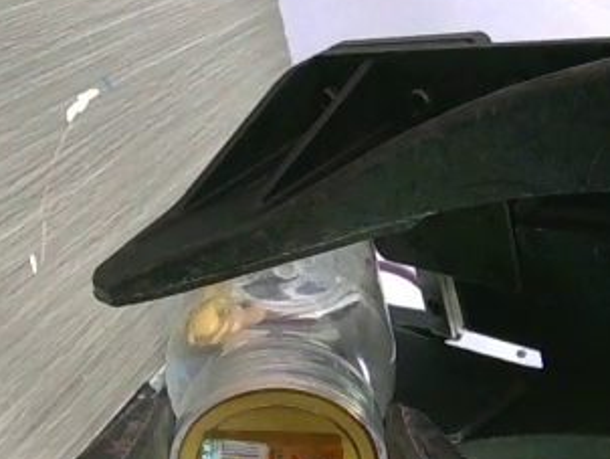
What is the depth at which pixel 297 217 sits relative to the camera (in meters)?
0.15

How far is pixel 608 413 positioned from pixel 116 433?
0.11 meters

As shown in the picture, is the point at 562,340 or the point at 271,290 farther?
the point at 562,340

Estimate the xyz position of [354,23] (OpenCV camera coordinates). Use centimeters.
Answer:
(4.0, -16.6, 67.3)

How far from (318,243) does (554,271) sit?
5.6 cm

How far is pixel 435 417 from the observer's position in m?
0.18

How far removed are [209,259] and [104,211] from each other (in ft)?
0.89

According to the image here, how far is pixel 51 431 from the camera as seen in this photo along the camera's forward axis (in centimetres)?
36.2

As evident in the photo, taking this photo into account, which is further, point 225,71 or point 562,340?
point 225,71

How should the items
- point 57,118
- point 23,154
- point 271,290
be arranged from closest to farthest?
point 271,290
point 23,154
point 57,118

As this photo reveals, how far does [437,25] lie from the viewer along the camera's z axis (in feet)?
2.14

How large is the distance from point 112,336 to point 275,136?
0.824 ft

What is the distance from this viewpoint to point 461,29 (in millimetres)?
648

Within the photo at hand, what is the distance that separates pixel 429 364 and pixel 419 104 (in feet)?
0.22

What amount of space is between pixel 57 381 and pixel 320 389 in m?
0.27

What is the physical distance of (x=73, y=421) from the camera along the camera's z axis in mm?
378

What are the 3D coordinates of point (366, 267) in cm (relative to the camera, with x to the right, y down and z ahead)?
(1.4, 0.9, 18.4)

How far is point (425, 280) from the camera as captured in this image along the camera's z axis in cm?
22.1

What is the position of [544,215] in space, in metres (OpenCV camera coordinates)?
(0.052, -0.003, 0.176)

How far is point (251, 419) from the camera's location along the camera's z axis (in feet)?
0.42

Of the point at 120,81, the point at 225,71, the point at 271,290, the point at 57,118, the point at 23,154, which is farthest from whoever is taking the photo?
the point at 225,71

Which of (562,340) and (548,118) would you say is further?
(562,340)

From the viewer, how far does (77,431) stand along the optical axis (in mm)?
381
